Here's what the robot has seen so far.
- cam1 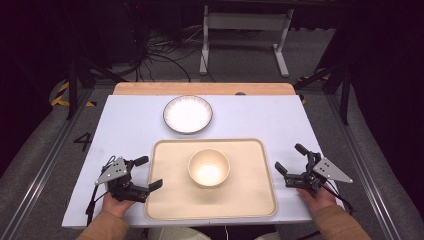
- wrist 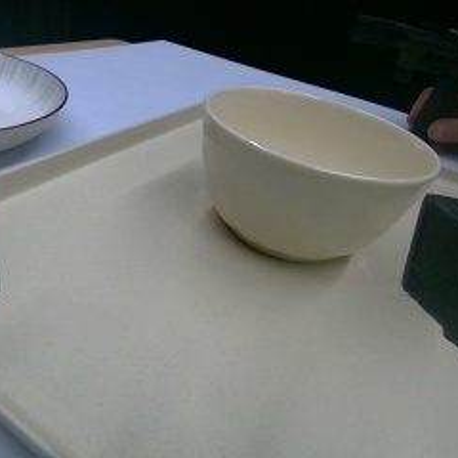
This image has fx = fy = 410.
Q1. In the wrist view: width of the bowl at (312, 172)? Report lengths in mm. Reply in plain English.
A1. About 97mm, judging by the image.

